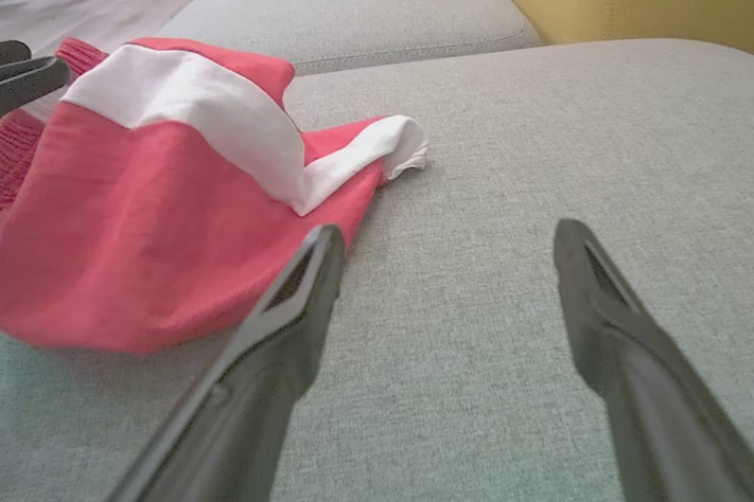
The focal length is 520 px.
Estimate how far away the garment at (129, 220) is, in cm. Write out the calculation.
True size ≈ 15.4 cm
Opposite edges: (15, 336), (286, 62)
Size in pixels = √((286 − 15)² + (336 − 62)²) = 385 px
Depth = focal length × true size / size in pixels = 520 × 15.4 / 385 = 20.8 cm
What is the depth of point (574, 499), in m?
0.163
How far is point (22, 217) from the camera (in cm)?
18.3
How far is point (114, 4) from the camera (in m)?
2.632
